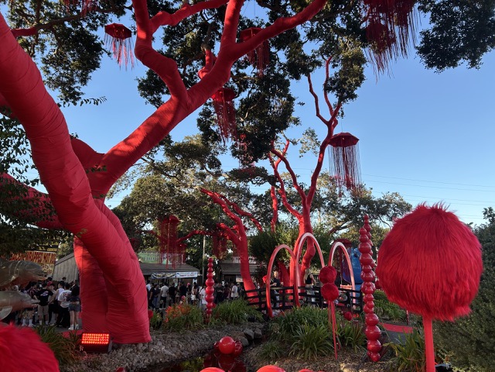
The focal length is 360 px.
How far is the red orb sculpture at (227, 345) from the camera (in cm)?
606.2
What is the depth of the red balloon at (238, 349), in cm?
622.3
